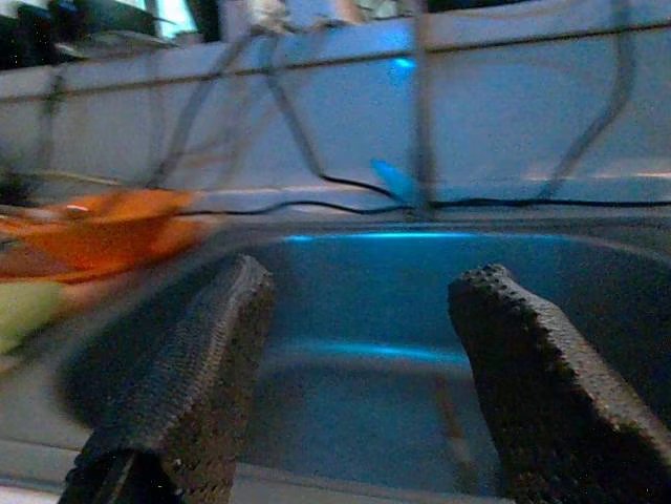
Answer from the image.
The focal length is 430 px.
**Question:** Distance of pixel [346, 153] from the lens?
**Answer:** About 55.6 cm.

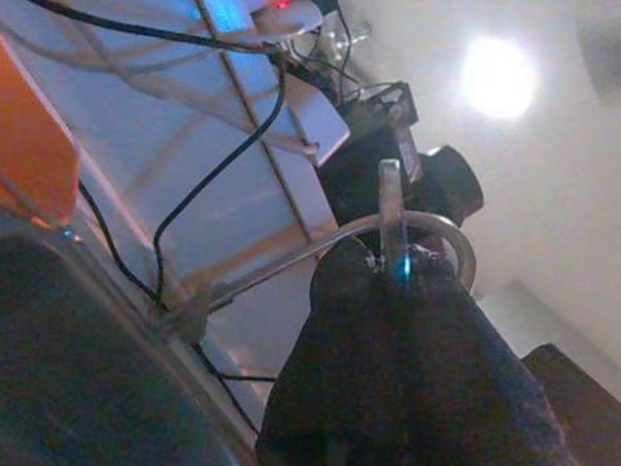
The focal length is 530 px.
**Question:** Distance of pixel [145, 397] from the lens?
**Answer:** About 55.9 cm.

